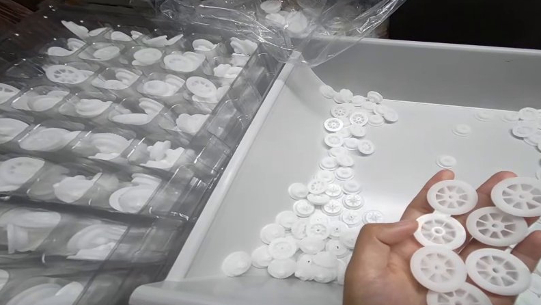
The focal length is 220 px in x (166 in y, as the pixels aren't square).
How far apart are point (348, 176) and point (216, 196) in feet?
0.51

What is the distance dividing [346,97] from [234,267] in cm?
33.2

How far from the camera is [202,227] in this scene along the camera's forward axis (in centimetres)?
19.7

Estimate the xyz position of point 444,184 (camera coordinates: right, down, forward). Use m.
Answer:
(0.103, 0.024, 0.107)

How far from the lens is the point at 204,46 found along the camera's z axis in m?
0.32

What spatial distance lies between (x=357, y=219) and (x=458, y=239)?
0.14m

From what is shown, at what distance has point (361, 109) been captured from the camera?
33.7cm

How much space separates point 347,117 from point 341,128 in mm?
29

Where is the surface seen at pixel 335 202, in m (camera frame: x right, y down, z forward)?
(0.079, 0.079, 0.250)

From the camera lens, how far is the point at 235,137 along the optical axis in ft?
0.83

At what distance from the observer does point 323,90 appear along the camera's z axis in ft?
1.18

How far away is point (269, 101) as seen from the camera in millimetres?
283

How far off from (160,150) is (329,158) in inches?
7.00

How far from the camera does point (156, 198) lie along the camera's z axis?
19.4 cm

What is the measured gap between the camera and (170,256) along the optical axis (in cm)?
18.5

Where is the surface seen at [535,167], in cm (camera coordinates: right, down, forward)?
(35.5, 1.9, 21.1)

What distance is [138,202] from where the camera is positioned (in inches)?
7.79
